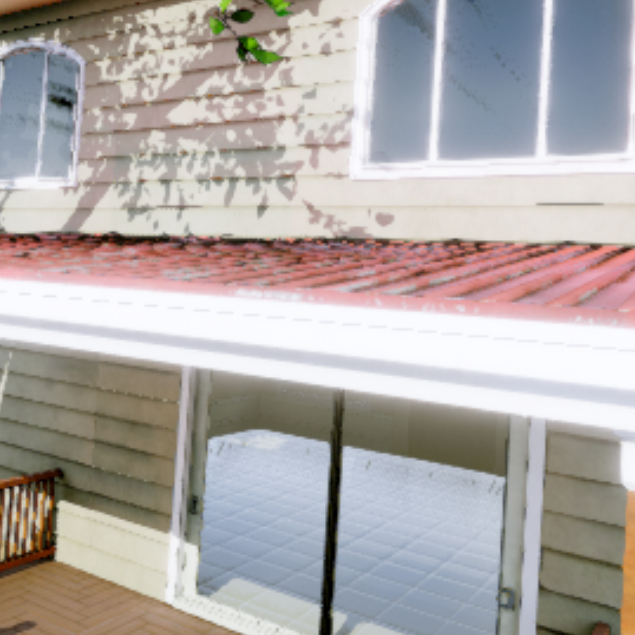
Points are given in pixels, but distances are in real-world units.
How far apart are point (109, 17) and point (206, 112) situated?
167 centimetres

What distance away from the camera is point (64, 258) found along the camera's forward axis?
4.00m

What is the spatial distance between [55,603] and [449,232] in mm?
4488

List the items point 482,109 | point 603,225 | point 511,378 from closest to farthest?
point 511,378 → point 603,225 → point 482,109

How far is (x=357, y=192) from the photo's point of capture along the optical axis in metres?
5.93

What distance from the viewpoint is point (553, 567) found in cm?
535

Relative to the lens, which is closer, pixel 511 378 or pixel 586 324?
pixel 586 324

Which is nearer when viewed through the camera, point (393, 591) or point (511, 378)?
point (511, 378)

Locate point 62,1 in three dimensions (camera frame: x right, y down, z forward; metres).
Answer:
(-2.70, -3.35, 7.41)

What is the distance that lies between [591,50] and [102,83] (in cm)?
441

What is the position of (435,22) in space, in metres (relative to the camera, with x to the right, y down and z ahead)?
(0.85, -2.23, 5.71)

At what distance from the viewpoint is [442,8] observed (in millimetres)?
5662

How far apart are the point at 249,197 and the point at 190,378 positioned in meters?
1.68

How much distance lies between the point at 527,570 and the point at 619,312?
12.2 ft

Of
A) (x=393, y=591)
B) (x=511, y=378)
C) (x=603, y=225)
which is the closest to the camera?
(x=511, y=378)

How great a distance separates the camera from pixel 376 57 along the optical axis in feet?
19.4

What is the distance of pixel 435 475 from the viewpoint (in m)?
13.0

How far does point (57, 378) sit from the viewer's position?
24.2 feet

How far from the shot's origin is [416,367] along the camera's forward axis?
2472 mm

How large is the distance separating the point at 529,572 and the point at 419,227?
242cm

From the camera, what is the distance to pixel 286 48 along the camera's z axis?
6208 mm

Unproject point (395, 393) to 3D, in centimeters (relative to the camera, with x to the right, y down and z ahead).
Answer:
(23, 23, 250)

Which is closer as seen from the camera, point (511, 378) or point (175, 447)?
point (511, 378)
